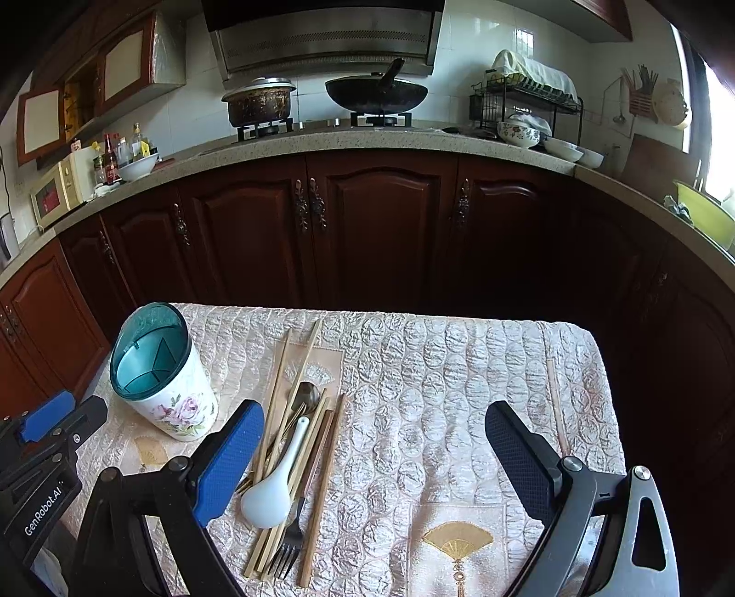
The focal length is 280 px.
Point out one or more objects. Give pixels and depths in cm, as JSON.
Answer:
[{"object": "metal spoon", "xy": [305, 397], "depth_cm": 34.4}, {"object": "white ceramic spoon", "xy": [271, 494], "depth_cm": 25.1}, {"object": "dark fork", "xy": [288, 550], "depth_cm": 20.9}, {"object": "gold fan motif", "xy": [460, 539], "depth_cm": 21.5}, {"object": "pink quilted cloth", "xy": [437, 377], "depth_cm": 35.9}]

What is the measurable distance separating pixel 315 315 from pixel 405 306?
1.926ft

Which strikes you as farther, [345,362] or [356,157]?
[356,157]

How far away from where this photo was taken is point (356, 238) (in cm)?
78.7

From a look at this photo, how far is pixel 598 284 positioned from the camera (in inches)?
24.53

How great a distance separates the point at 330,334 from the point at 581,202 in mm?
839

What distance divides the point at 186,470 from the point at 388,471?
10.13 inches

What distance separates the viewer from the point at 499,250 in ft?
2.680

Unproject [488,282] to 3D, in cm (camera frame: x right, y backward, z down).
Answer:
(39.8, -89.2, -14.9)

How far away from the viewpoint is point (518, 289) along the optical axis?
0.910 metres

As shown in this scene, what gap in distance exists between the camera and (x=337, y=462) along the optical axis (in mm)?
290

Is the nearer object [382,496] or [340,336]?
[382,496]

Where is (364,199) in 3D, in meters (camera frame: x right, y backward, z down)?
(-0.015, -0.712, -0.344)

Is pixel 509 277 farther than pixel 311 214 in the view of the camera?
Yes

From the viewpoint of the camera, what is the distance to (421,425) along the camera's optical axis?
0.325m

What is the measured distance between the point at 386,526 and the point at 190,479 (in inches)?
9.55

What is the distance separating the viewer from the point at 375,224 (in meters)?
0.761

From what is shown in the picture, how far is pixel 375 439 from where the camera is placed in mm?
314
